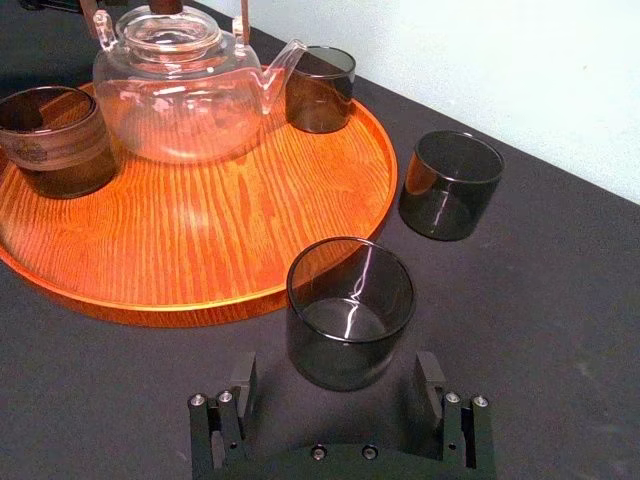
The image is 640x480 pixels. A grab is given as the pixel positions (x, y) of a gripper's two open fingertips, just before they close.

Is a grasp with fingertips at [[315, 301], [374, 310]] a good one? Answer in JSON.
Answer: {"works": false, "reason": "too_narrow"}

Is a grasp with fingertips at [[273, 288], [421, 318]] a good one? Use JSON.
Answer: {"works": true}

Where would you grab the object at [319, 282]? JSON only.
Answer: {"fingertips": [[267, 297], [423, 332]]}

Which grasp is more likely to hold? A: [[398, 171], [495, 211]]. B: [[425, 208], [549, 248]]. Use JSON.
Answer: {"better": "A", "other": "finger_hits_object"}

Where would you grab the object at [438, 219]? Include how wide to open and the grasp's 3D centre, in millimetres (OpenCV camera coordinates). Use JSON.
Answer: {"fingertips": [[395, 166], [504, 202]], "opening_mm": 86, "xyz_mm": [97, -48, 302]}

